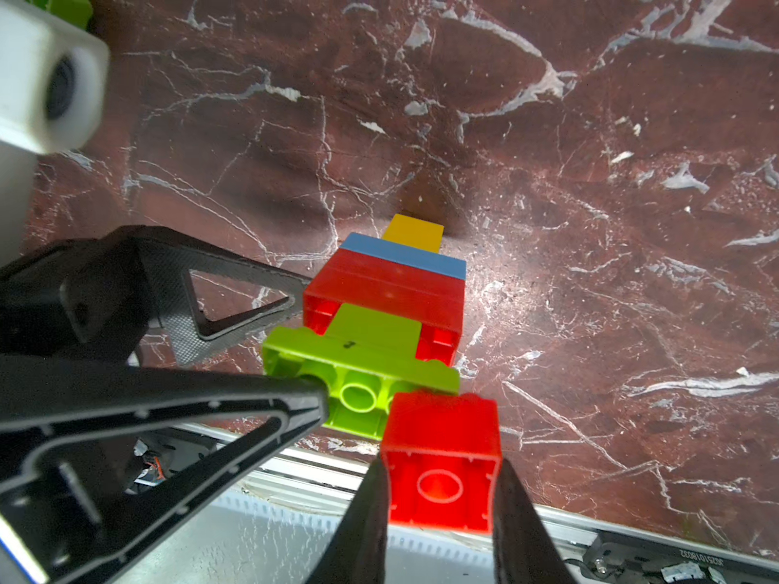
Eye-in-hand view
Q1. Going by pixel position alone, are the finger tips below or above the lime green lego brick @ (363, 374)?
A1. below

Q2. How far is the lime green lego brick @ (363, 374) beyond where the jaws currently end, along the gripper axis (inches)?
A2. 0.8

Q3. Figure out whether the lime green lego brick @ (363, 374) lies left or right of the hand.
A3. left

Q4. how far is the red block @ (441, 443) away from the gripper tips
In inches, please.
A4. 0.6

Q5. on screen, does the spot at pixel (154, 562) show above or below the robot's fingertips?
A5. below

